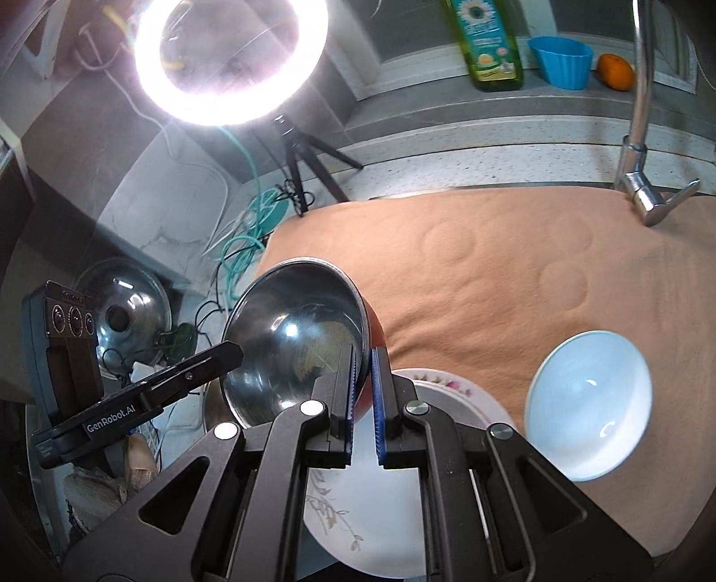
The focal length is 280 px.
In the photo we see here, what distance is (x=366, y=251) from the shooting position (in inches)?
13.54

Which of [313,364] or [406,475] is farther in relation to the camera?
[406,475]

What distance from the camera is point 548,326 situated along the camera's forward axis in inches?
8.03

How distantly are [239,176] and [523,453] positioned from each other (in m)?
0.733

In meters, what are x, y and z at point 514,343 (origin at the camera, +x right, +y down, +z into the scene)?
(0.138, 0.050, 0.215)

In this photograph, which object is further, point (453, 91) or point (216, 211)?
point (216, 211)

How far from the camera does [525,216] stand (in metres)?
0.257

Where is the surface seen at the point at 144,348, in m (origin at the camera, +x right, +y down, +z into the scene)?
(-0.529, 0.148, 0.519)

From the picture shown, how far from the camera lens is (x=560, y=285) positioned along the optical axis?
21.1 cm

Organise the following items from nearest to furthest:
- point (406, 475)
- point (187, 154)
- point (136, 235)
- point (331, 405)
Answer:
point (331, 405) < point (406, 475) < point (136, 235) < point (187, 154)

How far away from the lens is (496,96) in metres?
0.296

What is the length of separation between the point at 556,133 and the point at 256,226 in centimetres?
56.5

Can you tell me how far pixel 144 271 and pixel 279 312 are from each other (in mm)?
626

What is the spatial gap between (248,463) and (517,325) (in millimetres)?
235

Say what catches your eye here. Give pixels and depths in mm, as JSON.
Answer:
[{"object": "floral plate", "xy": [402, 492], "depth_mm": 184}, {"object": "towel", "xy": [492, 278], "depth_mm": 250}]

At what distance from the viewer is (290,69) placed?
0.841ft

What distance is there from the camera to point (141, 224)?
0.428m

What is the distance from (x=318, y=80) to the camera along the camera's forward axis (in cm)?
36.7
